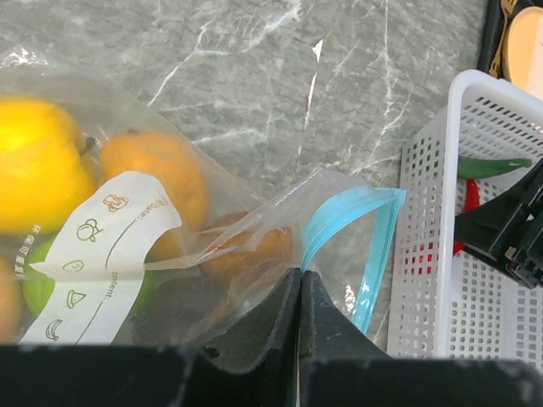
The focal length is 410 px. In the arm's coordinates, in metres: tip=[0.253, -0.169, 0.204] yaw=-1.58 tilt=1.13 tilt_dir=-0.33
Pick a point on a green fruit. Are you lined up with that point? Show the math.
Green fruit: at (41, 296)
Going straight down, the gripper lands at: (173, 283)
Offset right in the picture: about -0.081 m
Offset up in the picture: about -0.010 m
Picture right, in the arm's axes = (cos(yaw), sin(yaw)) = (cos(-1.58), sin(-1.58)) = (-0.009, -1.000)
Picture up, in the arm's axes = (-sin(yaw), cos(yaw)) = (1.000, -0.009)
Move = offset right * picture right + offset up * picture up = -0.081 * (-0.009, -1.000) + (-0.010) * (1.000, -0.009) = (-0.009, 0.081) m
Target = tip + move = (0.253, -0.169) + (-0.009, 0.081) = (0.244, -0.088) m
Distance to move = sqrt((-0.009)^2 + 0.081^2) = 0.081 m
Lined up (within 0.02 m)? 0.081 >= 0.02, so no
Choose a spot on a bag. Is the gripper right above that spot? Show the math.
Bag: at (125, 241)
Going straight down, the gripper lands at: (173, 283)
Offset right in the picture: about -0.044 m
Offset up in the picture: about 0.022 m
Picture right, in the arm's axes = (cos(yaw), sin(yaw)) = (cos(-1.58), sin(-1.58)) = (-0.009, -1.000)
Picture up, in the arm's axes = (-sin(yaw), cos(yaw)) = (1.000, -0.009)
Move = offset right * picture right + offset up * picture up = -0.044 * (-0.009, -1.000) + 0.022 * (1.000, -0.009) = (0.022, 0.044) m
Target = tip + move = (0.253, -0.169) + (0.022, 0.044) = (0.275, -0.125) m
Distance to move = sqrt(0.022^2 + 0.044^2) = 0.049 m
Lined up (within 0.02 m)? 0.049 >= 0.02, so no
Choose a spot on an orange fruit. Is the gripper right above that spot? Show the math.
Orange fruit: at (161, 155)
Going straight down, the gripper lands at: (173, 283)
Offset right in the picture: about -0.022 m
Offset up in the picture: about 0.084 m
Picture right, in the arm's axes = (cos(yaw), sin(yaw)) = (cos(-1.58), sin(-1.58)) = (-0.009, -1.000)
Picture up, in the arm's axes = (-sin(yaw), cos(yaw)) = (1.000, -0.009)
Move = offset right * picture right + offset up * picture up = -0.022 * (-0.009, -1.000) + 0.084 * (1.000, -0.009) = (0.084, 0.021) m
Target = tip + move = (0.253, -0.169) + (0.084, 0.021) = (0.337, -0.148) m
Distance to move = sqrt(0.084^2 + 0.021^2) = 0.087 m
Lined up (within 0.02 m)? 0.087 >= 0.02, so no
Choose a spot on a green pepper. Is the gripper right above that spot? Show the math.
Green pepper: at (471, 167)
Going straight down, the gripper lands at: (173, 283)
Offset right in the picture: about 0.309 m
Offset up in the picture: about 0.135 m
Picture right, in the arm's axes = (cos(yaw), sin(yaw)) = (cos(-1.58), sin(-1.58)) = (-0.009, -1.000)
Picture up, in the arm's axes = (-sin(yaw), cos(yaw)) = (1.000, -0.009)
Move = offset right * picture right + offset up * picture up = 0.309 * (-0.009, -1.000) + 0.135 * (1.000, -0.009) = (0.132, -0.310) m
Target = tip + move = (0.253, -0.169) + (0.132, -0.310) = (0.385, -0.479) m
Distance to move = sqrt(0.132^2 + (-0.310)^2) = 0.337 m
Lined up (within 0.02 m)? 0.337 >= 0.02, so no
